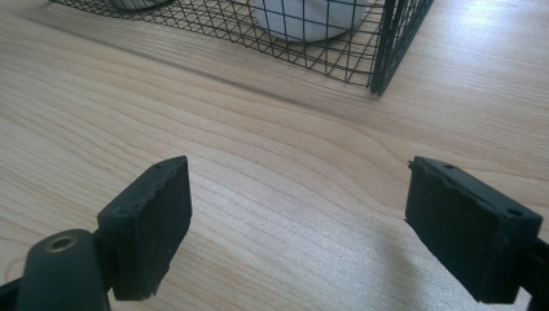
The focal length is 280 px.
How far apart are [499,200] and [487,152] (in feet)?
0.276

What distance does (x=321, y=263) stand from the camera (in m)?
0.114

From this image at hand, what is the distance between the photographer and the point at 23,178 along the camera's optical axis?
16.3cm

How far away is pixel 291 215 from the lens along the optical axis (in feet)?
0.420

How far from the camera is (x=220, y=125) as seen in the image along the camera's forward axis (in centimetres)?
16.7

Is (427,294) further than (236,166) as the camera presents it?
No

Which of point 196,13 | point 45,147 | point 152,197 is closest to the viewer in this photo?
point 152,197

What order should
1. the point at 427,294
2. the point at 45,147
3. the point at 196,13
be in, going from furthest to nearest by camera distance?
the point at 196,13, the point at 45,147, the point at 427,294

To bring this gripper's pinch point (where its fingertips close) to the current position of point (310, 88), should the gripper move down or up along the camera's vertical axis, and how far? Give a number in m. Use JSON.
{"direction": "up", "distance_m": 0.048}

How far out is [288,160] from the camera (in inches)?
5.75

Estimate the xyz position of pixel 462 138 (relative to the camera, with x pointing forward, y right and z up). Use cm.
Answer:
(14.0, 9.4, 0.9)

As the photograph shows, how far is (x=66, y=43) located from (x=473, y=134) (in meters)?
0.320

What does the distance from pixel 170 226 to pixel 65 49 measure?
251 millimetres

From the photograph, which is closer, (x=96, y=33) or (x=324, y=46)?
(x=324, y=46)

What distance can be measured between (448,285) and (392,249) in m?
0.022

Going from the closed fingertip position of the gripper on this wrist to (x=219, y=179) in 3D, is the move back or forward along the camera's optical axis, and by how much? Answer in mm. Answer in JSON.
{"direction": "forward", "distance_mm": 32}

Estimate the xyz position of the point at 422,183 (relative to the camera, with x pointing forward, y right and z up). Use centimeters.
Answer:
(8.8, 4.6, -0.9)

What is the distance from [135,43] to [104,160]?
0.401 feet

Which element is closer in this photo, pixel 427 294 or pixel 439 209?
pixel 439 209

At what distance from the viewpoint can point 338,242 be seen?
0.118 meters

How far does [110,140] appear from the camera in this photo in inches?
6.75

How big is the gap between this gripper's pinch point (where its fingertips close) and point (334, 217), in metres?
0.031

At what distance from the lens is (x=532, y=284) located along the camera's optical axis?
6.0 centimetres

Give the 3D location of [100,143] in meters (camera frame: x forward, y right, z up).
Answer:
(0.172, -0.106, 0.007)

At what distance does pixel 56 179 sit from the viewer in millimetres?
159

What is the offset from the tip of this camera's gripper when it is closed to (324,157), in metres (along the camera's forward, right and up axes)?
(0.032, 0.017, 0.005)

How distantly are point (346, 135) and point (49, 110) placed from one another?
8.00 inches
